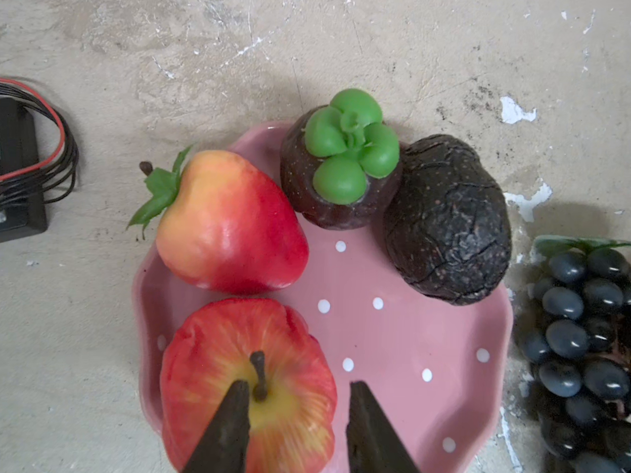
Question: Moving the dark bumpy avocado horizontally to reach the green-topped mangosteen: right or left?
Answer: left

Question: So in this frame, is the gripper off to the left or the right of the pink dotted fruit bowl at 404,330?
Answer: left

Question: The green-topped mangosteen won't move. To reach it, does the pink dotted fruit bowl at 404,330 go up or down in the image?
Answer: up

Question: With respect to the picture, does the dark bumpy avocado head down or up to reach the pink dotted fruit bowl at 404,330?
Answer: down

